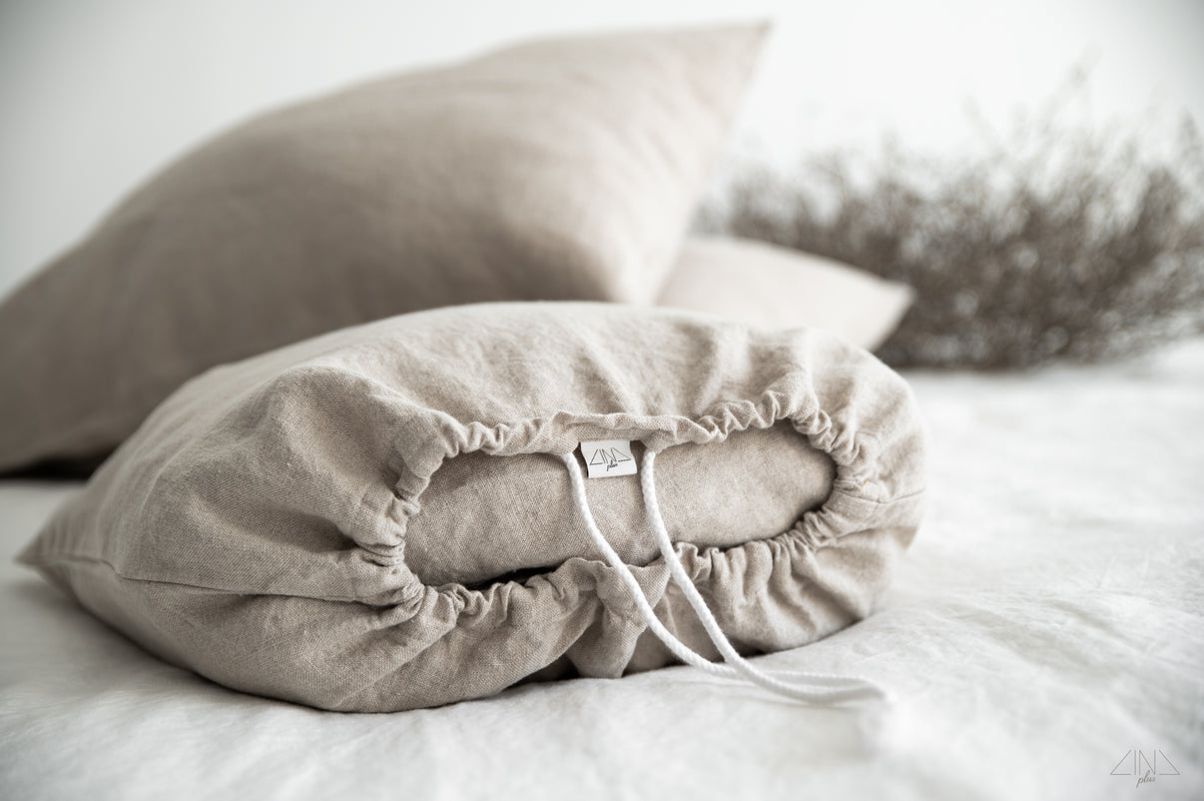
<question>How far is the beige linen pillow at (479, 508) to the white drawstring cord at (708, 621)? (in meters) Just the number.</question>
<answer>0.124</answer>
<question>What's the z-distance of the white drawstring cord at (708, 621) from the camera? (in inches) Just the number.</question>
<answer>20.8</answer>
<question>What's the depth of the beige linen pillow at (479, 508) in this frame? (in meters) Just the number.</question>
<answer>0.526</answer>
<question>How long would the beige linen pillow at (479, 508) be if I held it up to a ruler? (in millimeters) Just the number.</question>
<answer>448</answer>
